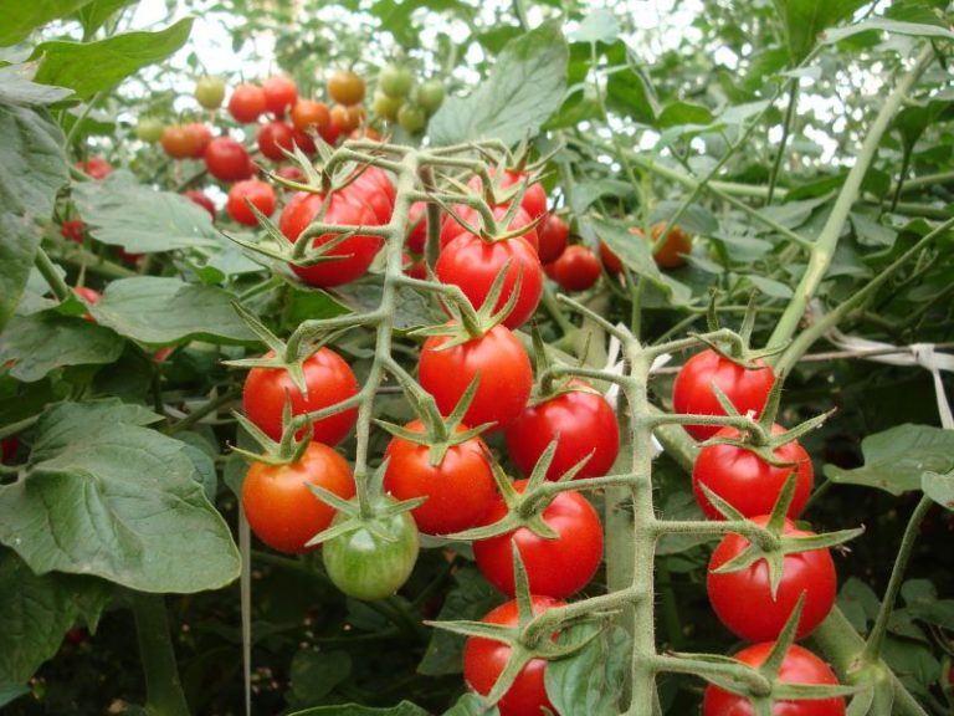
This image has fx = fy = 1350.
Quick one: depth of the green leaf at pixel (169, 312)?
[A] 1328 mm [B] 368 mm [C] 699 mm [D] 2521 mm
[B]
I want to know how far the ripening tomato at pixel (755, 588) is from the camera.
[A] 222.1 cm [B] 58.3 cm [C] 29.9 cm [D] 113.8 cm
[C]
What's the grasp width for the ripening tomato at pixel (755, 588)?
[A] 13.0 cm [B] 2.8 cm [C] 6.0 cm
[B]
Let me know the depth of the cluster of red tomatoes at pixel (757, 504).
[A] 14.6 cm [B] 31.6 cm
[B]
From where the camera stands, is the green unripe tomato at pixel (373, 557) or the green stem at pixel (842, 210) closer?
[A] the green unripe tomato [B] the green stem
[A]
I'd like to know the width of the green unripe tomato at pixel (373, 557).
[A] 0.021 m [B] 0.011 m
[A]
